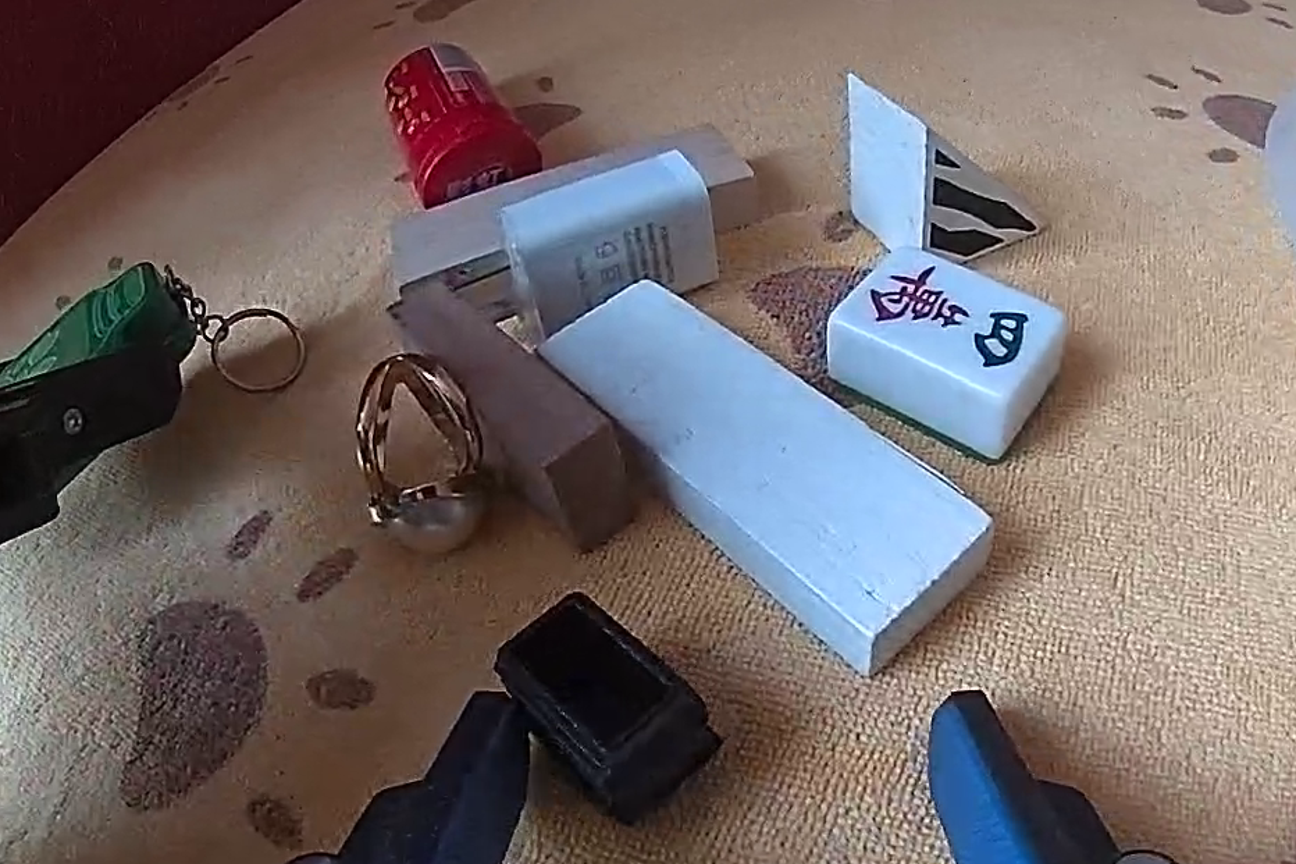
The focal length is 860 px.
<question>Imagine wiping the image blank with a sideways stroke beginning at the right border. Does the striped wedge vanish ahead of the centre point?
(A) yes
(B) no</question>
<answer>A</answer>
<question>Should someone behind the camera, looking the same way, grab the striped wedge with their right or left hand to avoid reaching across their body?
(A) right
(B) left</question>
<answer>A</answer>
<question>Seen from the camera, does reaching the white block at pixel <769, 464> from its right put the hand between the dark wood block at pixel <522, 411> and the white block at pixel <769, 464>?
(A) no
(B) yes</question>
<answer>A</answer>
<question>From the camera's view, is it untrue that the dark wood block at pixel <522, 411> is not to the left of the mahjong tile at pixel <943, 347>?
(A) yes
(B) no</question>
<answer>A</answer>
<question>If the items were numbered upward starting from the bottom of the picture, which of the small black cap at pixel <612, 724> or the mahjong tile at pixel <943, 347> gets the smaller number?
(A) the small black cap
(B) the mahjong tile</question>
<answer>A</answer>
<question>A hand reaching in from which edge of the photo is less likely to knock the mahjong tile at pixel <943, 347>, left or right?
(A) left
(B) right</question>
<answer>A</answer>
